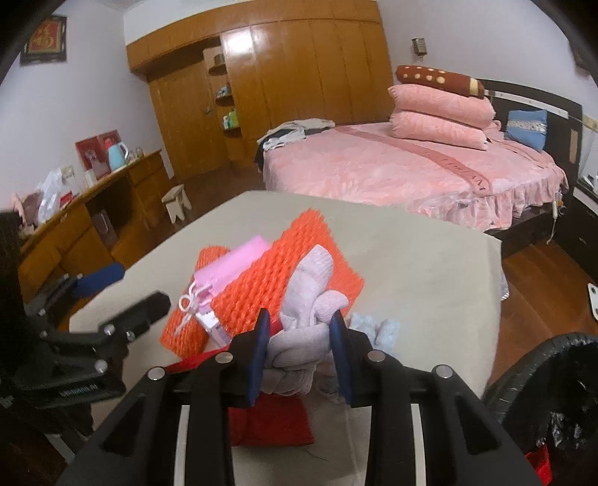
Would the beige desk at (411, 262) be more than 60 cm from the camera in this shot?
Nope.
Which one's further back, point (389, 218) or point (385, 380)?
point (389, 218)
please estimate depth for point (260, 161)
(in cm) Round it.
171
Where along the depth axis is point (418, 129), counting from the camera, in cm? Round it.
100
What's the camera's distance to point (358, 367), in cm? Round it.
7
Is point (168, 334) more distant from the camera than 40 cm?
Nope.
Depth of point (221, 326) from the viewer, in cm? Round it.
18
